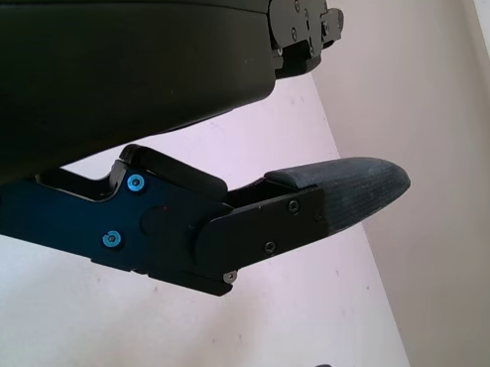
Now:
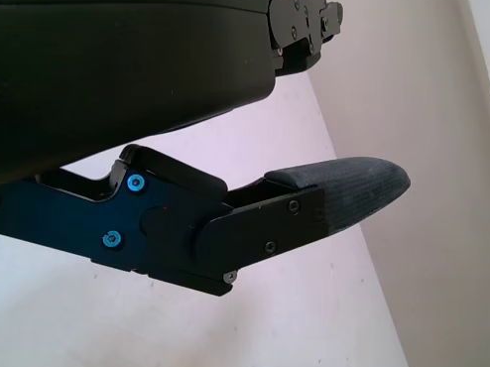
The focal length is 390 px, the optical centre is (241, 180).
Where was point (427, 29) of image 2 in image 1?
[433, 33]
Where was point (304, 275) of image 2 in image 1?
[308, 280]
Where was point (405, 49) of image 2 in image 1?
[411, 53]
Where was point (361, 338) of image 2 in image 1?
[365, 345]
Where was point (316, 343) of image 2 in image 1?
[320, 350]
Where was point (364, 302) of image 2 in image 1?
[368, 308]
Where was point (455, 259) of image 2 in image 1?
[461, 266]
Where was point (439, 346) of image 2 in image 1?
[444, 354]
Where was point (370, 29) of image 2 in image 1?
[376, 33]
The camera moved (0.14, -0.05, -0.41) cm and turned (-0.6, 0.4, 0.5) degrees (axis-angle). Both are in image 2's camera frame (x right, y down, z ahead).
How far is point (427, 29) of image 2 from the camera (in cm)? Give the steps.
Match in image 1: (433, 33)
Lens distortion: small
With the camera's turn undone = (433, 33) rotated by (0.6, -0.4, -0.5) degrees = (429, 27)
Shift in x = 429 − 427 = 2 px, too small to triangulate
Estimated depth ≈ 58.8 cm
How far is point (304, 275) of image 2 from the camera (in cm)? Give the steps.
Match in image 1: (308, 280)
Lens distortion: small
With the camera's turn undone = (308, 280) rotated by (0.6, -0.4, -0.5) degrees = (306, 275)
Shift in x = 306 − 304 = 2 px, too small to triangulate
Estimated depth ≈ 46.0 cm
